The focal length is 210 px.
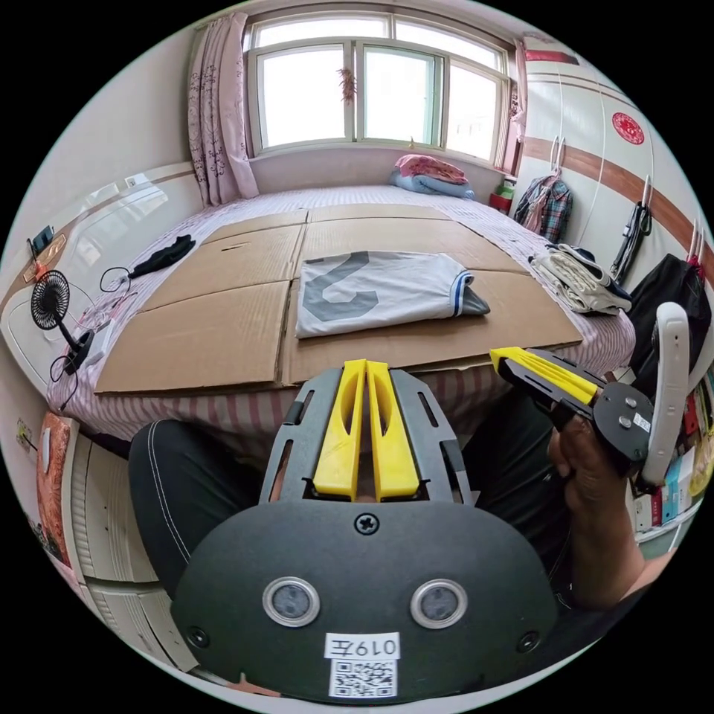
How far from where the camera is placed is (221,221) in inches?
44.64

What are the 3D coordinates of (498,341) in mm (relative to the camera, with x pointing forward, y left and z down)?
(377, -284, -41)

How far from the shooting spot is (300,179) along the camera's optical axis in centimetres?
181.7

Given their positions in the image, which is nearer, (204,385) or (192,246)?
(204,385)

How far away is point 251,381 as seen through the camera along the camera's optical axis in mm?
322

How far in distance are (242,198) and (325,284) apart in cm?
242.6

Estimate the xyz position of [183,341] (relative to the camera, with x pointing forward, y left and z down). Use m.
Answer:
(0.375, 0.409, -0.048)

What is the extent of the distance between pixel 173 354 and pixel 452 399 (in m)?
0.62

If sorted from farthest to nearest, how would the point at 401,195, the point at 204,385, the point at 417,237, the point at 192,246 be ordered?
the point at 401,195
the point at 192,246
the point at 417,237
the point at 204,385

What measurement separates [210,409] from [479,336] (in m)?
0.55

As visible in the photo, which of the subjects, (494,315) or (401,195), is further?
(401,195)

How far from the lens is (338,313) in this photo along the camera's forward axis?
412 mm

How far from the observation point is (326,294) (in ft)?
1.45

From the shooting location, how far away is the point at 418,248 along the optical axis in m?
0.64

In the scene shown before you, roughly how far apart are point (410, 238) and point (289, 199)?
144.3cm

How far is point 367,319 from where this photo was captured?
0.40 metres

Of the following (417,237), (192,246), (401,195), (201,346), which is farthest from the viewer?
(401,195)

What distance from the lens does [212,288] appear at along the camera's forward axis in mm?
506

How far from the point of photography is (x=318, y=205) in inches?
47.15

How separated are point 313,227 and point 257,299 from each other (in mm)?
567

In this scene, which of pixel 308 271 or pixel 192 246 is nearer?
pixel 308 271

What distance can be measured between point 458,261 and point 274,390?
64.3 centimetres

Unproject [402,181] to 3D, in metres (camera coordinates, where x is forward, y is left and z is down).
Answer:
(1.663, -0.429, -1.858)
